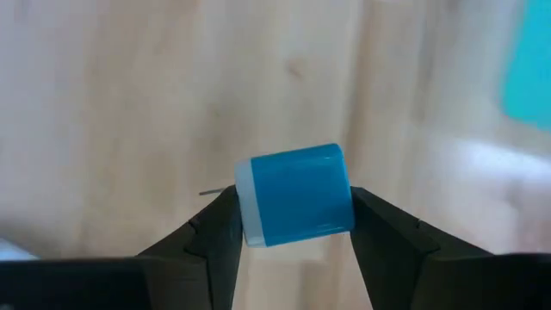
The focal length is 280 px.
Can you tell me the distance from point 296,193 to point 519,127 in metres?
0.180

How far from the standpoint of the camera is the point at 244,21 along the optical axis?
0.148 meters

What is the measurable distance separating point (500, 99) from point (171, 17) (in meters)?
0.204

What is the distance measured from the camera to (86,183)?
0.470 ft

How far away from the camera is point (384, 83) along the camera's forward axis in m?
0.164

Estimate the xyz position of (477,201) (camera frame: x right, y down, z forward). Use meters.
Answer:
(0.134, 0.031, 0.183)

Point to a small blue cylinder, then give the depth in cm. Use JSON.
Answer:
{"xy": [296, 204], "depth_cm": 9.4}

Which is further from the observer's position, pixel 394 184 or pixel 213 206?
pixel 394 184

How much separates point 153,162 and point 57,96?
5.5 centimetres

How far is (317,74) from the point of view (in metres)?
0.157

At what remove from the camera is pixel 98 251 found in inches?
5.82

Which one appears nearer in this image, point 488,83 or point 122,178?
point 122,178

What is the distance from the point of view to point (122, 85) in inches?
5.55

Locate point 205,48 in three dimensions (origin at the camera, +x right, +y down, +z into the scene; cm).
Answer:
(-3.6, -5.5, 14.6)

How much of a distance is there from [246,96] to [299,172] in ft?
0.235

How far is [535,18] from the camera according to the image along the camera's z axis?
6.96 inches

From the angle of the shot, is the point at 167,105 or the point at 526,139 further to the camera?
the point at 526,139

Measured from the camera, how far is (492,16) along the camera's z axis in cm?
17.2
